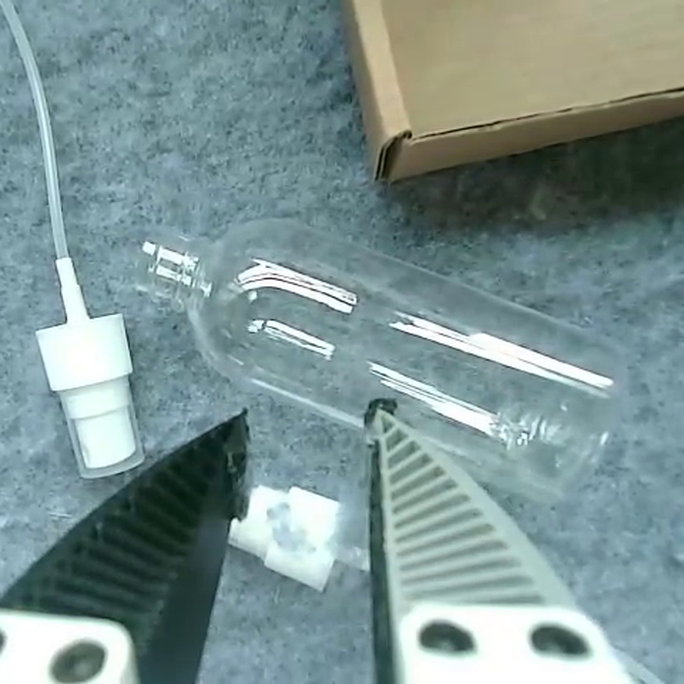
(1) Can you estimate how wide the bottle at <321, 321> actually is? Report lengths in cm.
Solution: 4.6 centimetres
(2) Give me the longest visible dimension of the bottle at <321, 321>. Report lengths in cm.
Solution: 13.2 centimetres
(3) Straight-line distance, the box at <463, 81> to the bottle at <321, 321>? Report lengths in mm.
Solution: 71 millimetres
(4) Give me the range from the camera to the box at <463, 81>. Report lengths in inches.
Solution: 6.5 inches
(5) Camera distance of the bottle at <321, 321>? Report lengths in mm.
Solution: 174 millimetres
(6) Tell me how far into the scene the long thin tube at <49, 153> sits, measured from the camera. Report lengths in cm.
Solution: 18.0 centimetres
